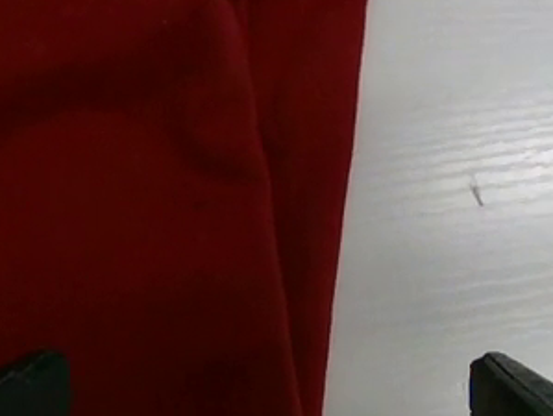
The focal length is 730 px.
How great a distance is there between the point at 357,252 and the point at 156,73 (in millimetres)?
81

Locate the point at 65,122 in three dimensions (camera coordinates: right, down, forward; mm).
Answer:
(-50, -20, 178)

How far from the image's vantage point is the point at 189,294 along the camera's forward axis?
0.18 meters

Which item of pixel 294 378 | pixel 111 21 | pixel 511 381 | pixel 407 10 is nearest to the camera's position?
pixel 511 381

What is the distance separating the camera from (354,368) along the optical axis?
0.21 m

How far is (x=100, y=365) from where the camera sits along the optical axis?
184 mm

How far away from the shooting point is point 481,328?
21.8 cm

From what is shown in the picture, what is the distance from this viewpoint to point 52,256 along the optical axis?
18.3cm

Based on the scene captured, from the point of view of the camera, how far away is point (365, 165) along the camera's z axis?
0.706ft

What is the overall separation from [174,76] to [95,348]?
7.1cm

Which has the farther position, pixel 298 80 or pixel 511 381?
pixel 298 80

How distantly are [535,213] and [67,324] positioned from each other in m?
0.14

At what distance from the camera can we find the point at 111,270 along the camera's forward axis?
7.24 inches

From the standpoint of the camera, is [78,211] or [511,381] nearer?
[511,381]

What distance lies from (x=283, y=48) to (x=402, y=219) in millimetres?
60

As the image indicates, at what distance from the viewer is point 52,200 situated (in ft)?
0.59

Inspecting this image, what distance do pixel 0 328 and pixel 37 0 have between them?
0.08 m

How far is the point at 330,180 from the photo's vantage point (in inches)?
8.13

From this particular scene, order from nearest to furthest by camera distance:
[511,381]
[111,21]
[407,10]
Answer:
[511,381] < [111,21] < [407,10]

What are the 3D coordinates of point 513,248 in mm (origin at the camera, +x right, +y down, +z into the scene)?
(73, 12, 219)

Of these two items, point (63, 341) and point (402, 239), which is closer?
point (63, 341)

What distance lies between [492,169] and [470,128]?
0.01 m

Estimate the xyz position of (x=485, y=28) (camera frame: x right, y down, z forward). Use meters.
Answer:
(0.062, -0.053, 0.218)
